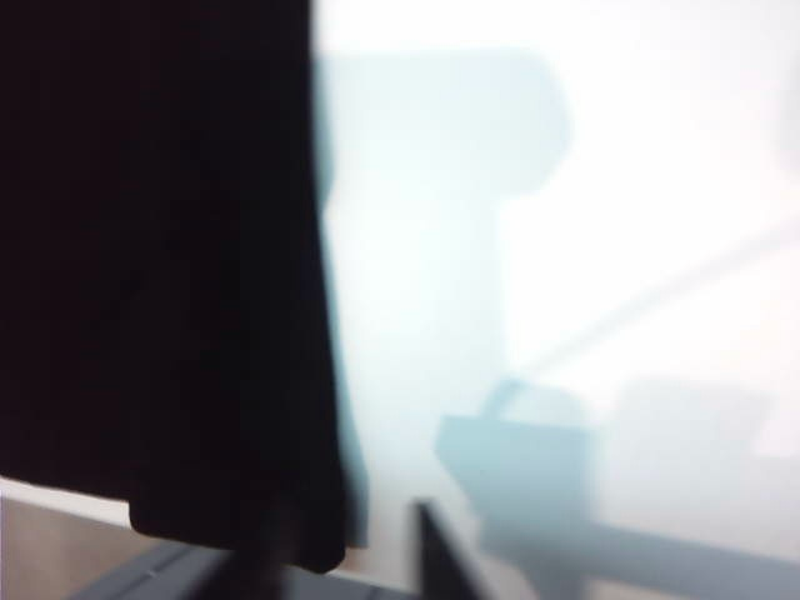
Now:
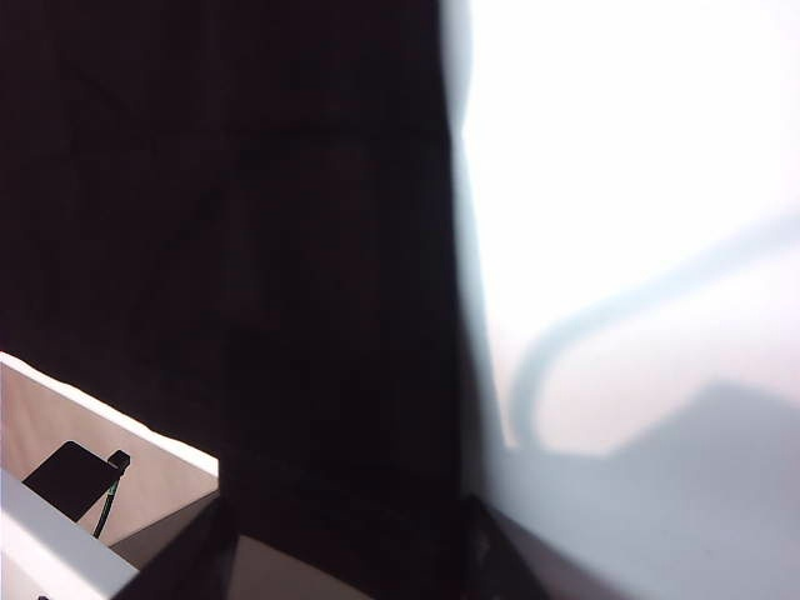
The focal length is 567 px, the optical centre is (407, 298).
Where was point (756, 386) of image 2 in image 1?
[519, 367]
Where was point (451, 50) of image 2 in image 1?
[337, 173]
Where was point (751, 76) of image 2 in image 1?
[497, 195]
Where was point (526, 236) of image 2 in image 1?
[386, 286]
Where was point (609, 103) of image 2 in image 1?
[429, 207]
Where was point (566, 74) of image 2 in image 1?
[405, 190]
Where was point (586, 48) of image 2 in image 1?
[415, 177]
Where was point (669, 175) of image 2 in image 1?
[463, 247]
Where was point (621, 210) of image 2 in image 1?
[440, 267]
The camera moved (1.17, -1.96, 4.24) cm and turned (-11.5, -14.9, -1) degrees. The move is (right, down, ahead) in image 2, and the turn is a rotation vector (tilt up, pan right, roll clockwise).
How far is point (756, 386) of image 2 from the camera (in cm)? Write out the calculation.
In image 1: (519, 367)
Lens distortion: small
Without the rotation = (519, 367) rotated by (11.5, 14.9, 1) degrees = (684, 257)
Parallax in y = 257 - 386 = -129 px
Pixels from centre = 257 - 298 = -41 px
Depth = (focal length * move down - pixels from centre * move ahead) / parallax = (567 * (-1.96) - (-41) * 4.24) / (-129) = (-1111.32 - (-173.84)) / (-129) = -937.48 / (-129) = 7.3 cm
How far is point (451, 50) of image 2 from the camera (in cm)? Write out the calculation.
In image 1: (337, 173)
Lens distortion: small
Without the rotation = (337, 173) rotated by (11.5, 14.9, 1) degrees = (490, 45)
Parallax in x = 490 - 451 = 39 px
Pixels from centre = 490 - 407 = 83 px
Depth = (focal length * move right - pixels from centre * move ahead) / parallax = (567 * 1.17 - 83 * 4.24) / 39 = (663.39 - 351.92) / 39 = 311.47 / 39 = 8.0 cm
